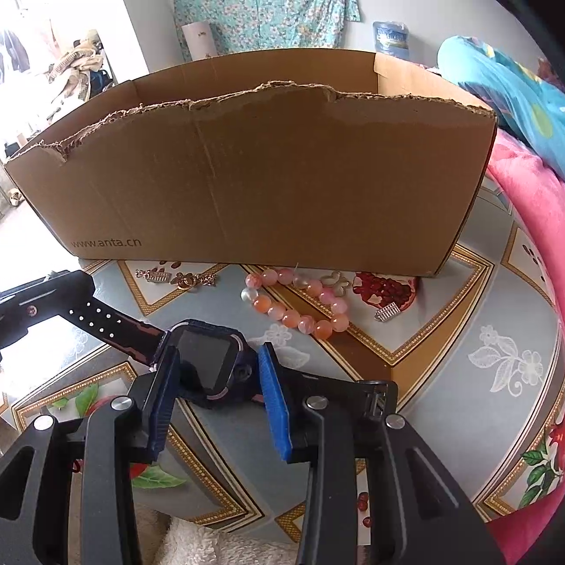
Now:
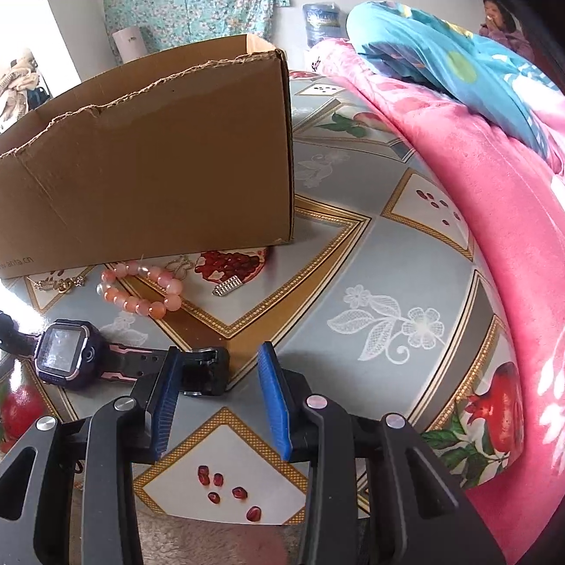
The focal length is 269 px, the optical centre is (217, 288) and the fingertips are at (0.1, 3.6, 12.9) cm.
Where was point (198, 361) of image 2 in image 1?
[366, 393]
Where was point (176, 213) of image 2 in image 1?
[360, 230]
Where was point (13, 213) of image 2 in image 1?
[145, 183]
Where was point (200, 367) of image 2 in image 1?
[367, 400]
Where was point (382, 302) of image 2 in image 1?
[506, 342]
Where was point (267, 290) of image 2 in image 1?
[421, 321]
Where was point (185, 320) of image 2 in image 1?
[350, 343]
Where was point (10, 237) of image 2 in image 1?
[122, 211]
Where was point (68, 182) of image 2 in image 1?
[249, 162]
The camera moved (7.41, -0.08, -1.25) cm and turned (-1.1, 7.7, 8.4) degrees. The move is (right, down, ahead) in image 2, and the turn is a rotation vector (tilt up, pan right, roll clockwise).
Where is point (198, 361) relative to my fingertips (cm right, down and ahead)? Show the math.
Match in image 1: (366, 393)
Lens distortion: too large to triangulate
Depth by eye: about 12.3 cm
Right of the camera: about -0.9 cm
Down from the camera: about 3.5 cm
Offset = (right, down, depth) - fingertips = (-0.9, 3.5, 12.3) - (0.1, 3.6, 12.9) = (-1.0, -0.1, -0.6) cm
Between the fingers? yes
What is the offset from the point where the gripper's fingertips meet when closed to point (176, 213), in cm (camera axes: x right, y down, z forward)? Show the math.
Match in image 1: (360, 230)
Lens distortion: too large to triangulate
Depth by eye: about 14.5 cm
Right of the camera: about -2.3 cm
Down from the camera: about -4.2 cm
Offset = (right, down, depth) - fingertips = (-2.3, -4.2, 14.5) - (0.1, 3.6, 12.9) = (-2.4, -7.8, 1.6) cm
Between the fingers? no
